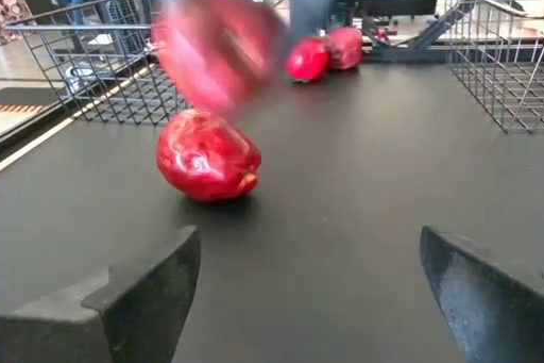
In the direction the fingers point, how far is the red fruit ahead of the jaws?
[A] 16.0cm [B] 24.8cm
Answer: A
Right or left: which way to slide the gripper toward the red fruit?
[A] right [B] left
Answer: B
